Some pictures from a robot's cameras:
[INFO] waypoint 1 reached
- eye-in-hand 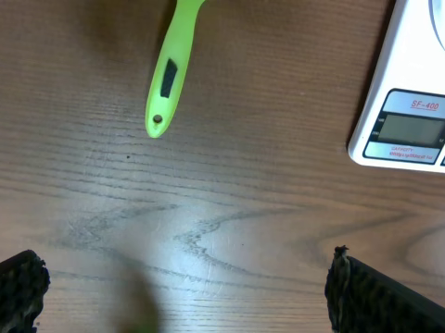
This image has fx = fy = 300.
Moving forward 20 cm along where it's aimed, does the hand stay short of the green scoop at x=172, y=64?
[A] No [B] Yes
[A] No
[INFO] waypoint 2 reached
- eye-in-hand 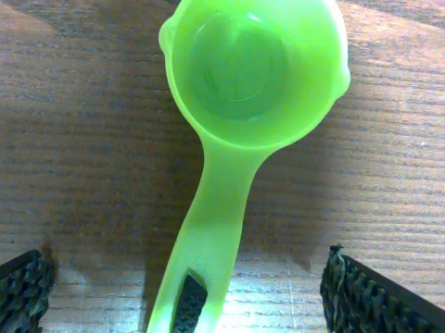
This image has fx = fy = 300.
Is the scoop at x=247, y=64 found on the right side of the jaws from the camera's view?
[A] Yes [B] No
[A] Yes
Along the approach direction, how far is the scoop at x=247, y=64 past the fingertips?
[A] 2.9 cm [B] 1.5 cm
[A] 2.9 cm
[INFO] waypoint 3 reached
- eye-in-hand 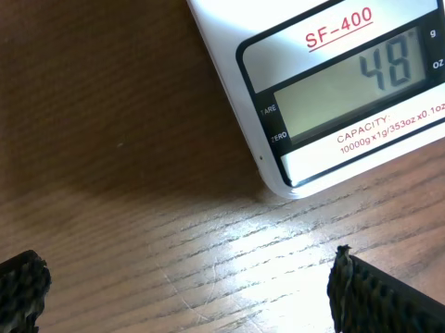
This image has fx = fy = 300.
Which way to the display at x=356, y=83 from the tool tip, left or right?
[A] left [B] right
[B] right
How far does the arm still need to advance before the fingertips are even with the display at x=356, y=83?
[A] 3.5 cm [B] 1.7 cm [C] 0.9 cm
[A] 3.5 cm
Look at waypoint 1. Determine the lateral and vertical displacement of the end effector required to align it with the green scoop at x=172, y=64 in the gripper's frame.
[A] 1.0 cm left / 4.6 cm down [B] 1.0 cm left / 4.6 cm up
[B] 1.0 cm left / 4.6 cm up
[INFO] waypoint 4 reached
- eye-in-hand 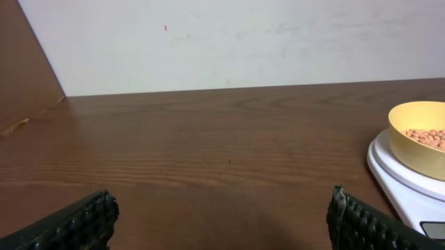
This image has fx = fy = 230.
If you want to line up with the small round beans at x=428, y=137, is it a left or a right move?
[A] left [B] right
[B] right
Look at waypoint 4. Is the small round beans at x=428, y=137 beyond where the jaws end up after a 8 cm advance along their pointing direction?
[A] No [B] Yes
[B] Yes
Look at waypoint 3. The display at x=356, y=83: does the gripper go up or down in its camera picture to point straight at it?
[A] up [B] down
[A] up
